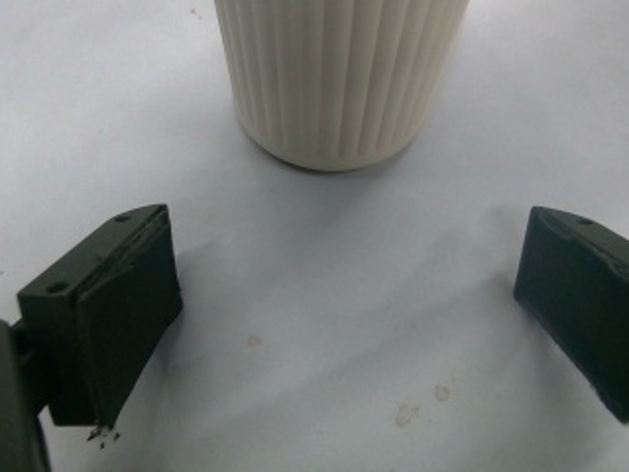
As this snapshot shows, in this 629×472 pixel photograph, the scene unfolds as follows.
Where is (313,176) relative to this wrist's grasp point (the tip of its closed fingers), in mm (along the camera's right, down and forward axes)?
(-12, -18, 6)

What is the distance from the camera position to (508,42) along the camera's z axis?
14.1cm

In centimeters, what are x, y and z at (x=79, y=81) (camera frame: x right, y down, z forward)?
(-7.2, -4.7, 13.1)

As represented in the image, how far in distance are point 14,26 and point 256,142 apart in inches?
3.73

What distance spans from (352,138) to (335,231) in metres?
0.02

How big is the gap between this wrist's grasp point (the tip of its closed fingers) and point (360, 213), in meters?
0.008

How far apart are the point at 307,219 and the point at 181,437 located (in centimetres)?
5.8

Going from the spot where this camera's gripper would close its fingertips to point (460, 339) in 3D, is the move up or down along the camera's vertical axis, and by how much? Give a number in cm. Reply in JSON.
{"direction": "down", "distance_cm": 2.2}

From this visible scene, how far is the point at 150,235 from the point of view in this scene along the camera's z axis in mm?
80

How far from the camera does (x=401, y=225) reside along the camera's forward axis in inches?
4.36

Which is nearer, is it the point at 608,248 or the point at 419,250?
the point at 608,248

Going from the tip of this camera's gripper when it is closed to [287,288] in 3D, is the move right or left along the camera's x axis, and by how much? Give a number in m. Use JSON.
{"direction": "left", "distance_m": 0.018}

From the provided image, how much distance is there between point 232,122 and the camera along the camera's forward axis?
0.409ft

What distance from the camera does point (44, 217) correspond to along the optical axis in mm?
110

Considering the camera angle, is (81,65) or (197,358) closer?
(197,358)

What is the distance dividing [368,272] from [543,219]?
0.04m

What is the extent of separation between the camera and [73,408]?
0.212 feet

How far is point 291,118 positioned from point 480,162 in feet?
0.18

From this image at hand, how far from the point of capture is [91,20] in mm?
143

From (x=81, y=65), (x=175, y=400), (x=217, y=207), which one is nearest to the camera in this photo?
(x=175, y=400)

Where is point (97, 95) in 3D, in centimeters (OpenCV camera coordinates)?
(-6.5, -4.2, 12.8)

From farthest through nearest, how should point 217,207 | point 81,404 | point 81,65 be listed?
point 81,65, point 217,207, point 81,404

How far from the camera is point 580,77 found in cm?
13.5

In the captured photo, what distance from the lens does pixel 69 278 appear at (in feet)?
0.21

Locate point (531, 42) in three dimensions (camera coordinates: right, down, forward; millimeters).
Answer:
(73, -65, 141)

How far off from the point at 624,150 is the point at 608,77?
0.03 meters

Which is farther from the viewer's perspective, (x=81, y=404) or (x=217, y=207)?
(x=217, y=207)
